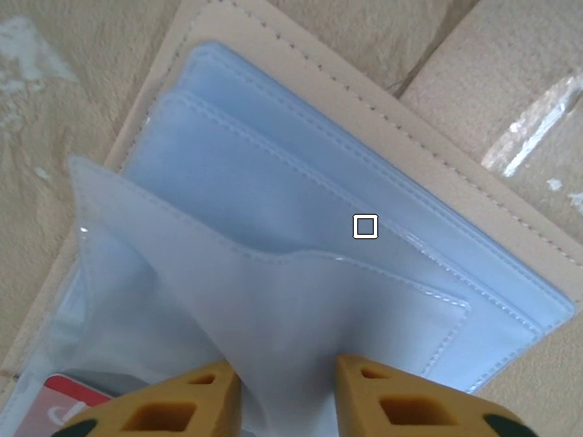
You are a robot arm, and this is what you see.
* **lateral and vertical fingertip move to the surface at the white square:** Right 0.02 m; up 0.04 m
